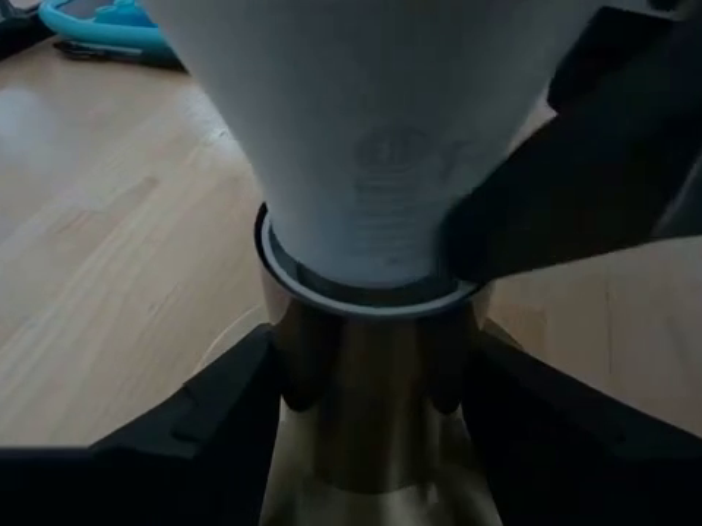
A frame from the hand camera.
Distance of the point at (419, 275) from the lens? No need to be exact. 7 centimeters
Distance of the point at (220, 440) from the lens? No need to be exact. 6 centimeters
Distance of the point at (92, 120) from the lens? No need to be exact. 27 centimeters
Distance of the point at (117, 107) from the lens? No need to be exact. 28 centimeters
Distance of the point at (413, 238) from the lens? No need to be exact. 6 centimeters
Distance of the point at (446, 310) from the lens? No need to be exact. 7 centimeters
